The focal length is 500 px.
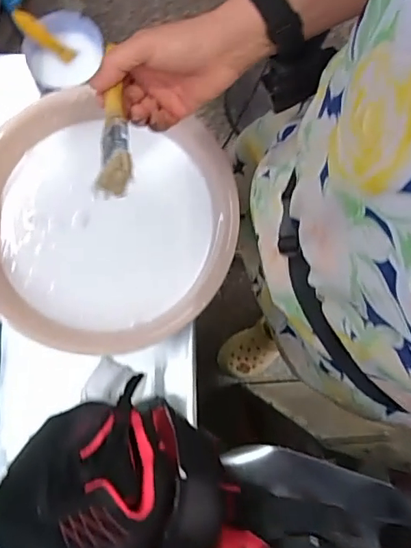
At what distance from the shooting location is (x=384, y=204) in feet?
0.872

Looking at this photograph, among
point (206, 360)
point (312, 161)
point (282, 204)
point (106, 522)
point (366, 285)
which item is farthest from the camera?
point (206, 360)

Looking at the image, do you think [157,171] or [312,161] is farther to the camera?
[157,171]

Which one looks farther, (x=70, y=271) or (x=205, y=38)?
(x=70, y=271)

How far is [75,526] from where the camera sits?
1.797 feet

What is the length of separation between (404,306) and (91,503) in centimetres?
40.9

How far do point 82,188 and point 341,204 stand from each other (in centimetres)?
39.7

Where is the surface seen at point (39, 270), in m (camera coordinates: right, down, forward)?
(-0.203, -0.008, 0.601)

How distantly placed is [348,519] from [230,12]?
1.835 ft

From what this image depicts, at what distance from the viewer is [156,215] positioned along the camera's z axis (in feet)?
2.113

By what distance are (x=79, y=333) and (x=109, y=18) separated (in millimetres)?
1261

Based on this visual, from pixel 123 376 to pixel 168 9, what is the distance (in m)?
1.306

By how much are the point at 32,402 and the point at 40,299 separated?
6.04 inches

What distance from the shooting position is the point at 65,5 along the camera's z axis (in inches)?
58.64

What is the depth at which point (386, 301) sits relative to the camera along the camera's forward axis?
0.285 metres

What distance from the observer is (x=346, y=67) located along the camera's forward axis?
0.974ft

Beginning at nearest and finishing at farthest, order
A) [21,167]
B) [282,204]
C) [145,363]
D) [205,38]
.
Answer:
1. [205,38]
2. [282,204]
3. [21,167]
4. [145,363]

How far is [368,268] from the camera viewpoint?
11.58 inches

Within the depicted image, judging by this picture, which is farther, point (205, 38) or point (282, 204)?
point (282, 204)

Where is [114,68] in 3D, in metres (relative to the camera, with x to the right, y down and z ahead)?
(-0.076, -0.172, 0.396)

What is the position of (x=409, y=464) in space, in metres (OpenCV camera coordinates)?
(0.243, 0.224, 0.664)

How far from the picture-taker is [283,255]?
44.8cm

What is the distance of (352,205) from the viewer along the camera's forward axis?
295mm
